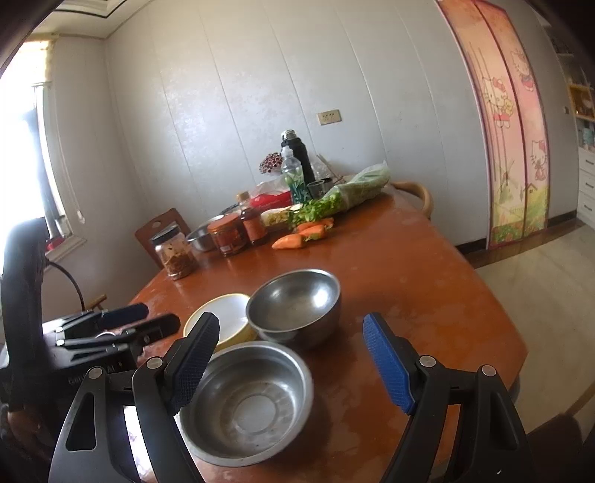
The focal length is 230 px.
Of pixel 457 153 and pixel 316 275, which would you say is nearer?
pixel 316 275

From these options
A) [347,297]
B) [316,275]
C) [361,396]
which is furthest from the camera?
[347,297]

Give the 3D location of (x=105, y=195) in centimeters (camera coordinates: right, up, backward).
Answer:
(-119.7, 37.4, -107.3)

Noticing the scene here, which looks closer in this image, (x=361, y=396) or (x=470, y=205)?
(x=361, y=396)

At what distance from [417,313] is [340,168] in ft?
3.704

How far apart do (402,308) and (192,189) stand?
57.35 inches

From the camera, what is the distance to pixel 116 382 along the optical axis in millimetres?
60

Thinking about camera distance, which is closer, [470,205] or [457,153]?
[457,153]

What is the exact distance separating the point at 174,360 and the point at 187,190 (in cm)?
153.7

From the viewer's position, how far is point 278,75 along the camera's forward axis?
1002mm

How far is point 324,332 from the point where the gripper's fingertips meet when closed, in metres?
0.121

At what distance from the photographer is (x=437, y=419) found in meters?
0.046

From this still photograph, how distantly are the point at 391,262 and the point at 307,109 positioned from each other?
1.084 metres

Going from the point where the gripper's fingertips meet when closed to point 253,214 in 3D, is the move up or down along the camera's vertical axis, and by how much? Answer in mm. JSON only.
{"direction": "up", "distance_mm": 142}

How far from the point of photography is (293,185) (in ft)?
2.491

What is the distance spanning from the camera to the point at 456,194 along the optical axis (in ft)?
3.885

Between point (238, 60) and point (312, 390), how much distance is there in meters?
1.512

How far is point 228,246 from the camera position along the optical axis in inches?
24.40

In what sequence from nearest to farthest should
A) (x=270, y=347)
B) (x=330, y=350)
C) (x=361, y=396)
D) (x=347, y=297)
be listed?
(x=361, y=396) < (x=270, y=347) < (x=330, y=350) < (x=347, y=297)

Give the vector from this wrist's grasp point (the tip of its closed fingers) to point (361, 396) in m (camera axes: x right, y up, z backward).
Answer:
(0.067, -0.105, -0.059)

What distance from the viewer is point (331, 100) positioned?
3.432 feet

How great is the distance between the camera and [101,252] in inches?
39.86

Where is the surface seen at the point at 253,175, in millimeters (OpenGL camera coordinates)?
(-235, 470, -1303)

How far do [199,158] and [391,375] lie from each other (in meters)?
1.503

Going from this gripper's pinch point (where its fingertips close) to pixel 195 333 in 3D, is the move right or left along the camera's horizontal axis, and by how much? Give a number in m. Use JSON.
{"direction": "left", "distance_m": 0.047}

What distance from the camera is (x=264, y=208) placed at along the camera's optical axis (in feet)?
2.732

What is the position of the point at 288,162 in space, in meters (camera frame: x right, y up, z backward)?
(-0.017, 0.308, -0.736)
